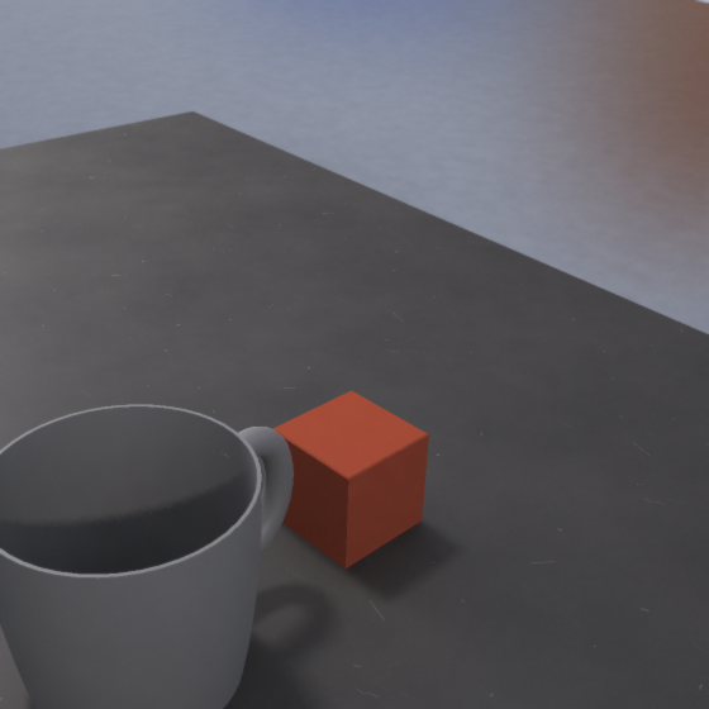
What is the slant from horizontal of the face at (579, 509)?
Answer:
0 degrees.
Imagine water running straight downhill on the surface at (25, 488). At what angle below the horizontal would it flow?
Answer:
88 degrees.
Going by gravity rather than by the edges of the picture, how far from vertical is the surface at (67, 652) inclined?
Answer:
3 degrees.
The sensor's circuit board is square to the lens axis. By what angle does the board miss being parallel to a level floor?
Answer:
60 degrees.
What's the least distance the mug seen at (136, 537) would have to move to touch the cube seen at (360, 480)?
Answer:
1 cm.
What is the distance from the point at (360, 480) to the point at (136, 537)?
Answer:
8 cm.
